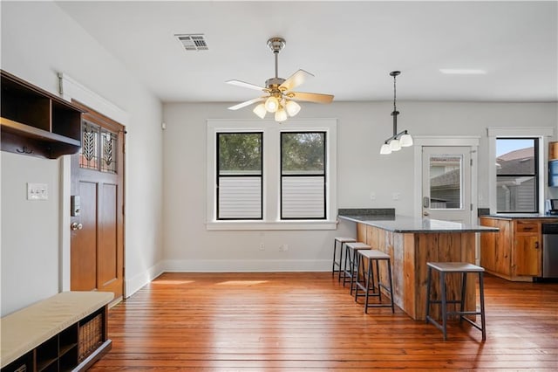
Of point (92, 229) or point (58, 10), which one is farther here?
point (92, 229)

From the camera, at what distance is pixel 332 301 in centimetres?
360

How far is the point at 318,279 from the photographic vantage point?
15.1 feet

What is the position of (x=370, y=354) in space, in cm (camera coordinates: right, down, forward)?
(69, 128, 241)

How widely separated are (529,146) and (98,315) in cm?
635

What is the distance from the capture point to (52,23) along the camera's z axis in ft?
8.29

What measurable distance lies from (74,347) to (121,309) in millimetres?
1359

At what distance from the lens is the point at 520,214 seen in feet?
16.5

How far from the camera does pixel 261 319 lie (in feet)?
10.1

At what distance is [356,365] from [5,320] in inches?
90.0

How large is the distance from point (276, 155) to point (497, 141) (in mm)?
3624

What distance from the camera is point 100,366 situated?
227 centimetres

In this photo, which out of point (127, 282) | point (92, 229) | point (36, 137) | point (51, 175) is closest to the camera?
point (36, 137)

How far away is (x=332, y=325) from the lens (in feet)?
9.67

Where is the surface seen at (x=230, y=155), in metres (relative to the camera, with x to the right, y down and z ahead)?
(-0.79, -0.49, 5.18)

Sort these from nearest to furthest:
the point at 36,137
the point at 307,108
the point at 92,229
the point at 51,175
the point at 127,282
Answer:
the point at 36,137, the point at 51,175, the point at 92,229, the point at 127,282, the point at 307,108

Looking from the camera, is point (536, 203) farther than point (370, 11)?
Yes

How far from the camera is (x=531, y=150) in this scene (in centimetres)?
520

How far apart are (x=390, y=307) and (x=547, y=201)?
3.48 metres

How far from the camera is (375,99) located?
5.00 m

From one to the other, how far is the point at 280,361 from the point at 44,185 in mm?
2184

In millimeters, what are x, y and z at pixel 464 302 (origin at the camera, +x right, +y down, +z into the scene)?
(1767, 1110, 3027)
